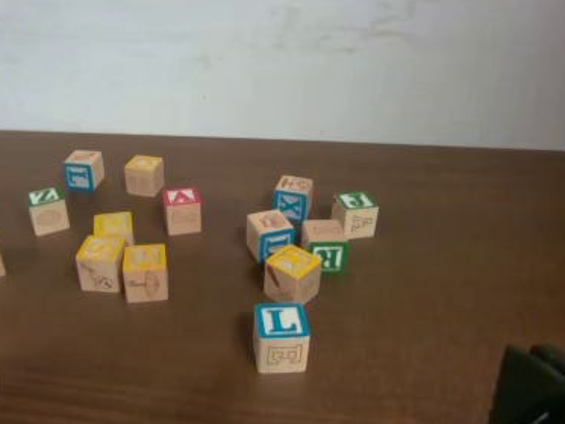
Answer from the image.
how far away is point [249, 174] from the camera in this shot
Report lengths in centimetres. Tell me briefly. -> Around 54.3 cm.
How much distance separates the camera from point [556, 176] (centimetres)? Answer in a sentence. -> That's 58.1 cm.
What depth does the camera see point [124, 74] at (centimetres)? Answer in a sentence. -> The camera is 58.2 cm from point [124, 74].
Tell me how far into the scene point [540, 412] sits, measured from the camera. Report lengths in centimetres. Tell me briefly. -> About 8.2 cm from the camera.
